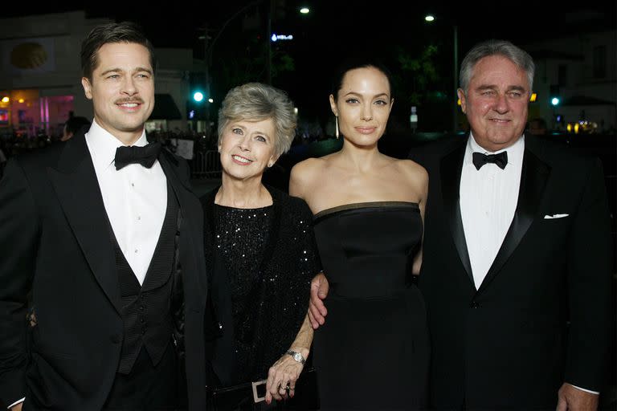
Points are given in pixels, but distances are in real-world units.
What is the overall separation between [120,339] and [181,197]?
2.44ft

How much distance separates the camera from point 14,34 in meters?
33.8

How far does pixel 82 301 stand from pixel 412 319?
1953 millimetres

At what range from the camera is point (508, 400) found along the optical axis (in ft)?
9.87

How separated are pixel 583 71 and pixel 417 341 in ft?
200

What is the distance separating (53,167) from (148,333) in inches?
35.0

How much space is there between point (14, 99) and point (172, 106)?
1002cm

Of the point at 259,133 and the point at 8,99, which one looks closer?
the point at 259,133

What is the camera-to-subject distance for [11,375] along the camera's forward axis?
2.45 metres

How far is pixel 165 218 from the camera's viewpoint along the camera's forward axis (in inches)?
107

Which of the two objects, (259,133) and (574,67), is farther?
(574,67)

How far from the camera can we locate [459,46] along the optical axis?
43.1 metres

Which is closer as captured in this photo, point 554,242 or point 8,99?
point 554,242

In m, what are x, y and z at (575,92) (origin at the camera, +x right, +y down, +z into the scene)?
(27.42, -11.59, 56.12)

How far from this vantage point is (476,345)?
302 centimetres

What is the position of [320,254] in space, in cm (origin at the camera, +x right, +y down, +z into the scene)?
(8, 33, 364)

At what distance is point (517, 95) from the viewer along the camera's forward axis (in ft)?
10.2

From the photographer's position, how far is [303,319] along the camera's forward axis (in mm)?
3268

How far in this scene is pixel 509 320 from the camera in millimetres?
2971

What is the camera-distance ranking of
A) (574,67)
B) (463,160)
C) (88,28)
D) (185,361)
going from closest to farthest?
(185,361)
(463,160)
(88,28)
(574,67)

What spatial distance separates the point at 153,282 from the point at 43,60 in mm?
35801

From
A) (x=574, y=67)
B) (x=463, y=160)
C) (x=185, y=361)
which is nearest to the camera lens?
(x=185, y=361)

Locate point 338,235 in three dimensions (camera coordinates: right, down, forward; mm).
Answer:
(197, 197, 3582)
